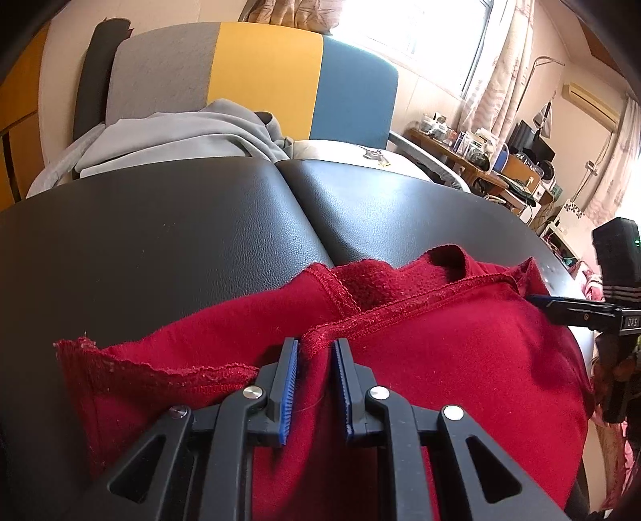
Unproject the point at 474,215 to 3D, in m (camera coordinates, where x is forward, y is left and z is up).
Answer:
(0.431, -0.336, 0.133)

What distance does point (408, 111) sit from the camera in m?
1.144

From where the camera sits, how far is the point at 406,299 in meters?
0.148

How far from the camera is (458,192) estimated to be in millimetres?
518

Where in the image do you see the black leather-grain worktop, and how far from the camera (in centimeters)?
(200, 241), 19.8 centimeters

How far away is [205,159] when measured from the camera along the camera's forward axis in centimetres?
31.6

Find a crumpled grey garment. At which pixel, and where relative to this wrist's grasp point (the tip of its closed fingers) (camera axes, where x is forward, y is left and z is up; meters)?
[180, 136], offset (0.332, 0.326, 0.380)

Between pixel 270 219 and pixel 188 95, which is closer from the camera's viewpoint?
pixel 270 219

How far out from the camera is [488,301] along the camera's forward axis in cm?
16.9

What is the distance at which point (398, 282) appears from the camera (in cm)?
16.2

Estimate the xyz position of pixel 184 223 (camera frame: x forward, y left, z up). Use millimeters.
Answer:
(210, 126, 54)

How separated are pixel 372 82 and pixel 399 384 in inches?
42.79

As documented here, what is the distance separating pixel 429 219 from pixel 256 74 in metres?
0.745

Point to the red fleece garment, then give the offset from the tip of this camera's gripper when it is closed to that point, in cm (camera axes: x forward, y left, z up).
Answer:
(461, 361), offset (-0.6, -8.9, -1.5)

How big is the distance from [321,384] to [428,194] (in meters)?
0.442

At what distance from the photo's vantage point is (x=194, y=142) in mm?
468

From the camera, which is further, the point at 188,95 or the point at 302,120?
the point at 302,120

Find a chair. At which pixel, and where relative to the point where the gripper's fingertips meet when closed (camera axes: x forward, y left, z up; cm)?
(261, 76), offset (47.7, 18.1, 71.2)

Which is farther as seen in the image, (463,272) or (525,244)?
(525,244)

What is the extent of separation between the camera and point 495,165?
4.737 feet

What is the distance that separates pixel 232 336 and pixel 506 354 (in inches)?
7.05
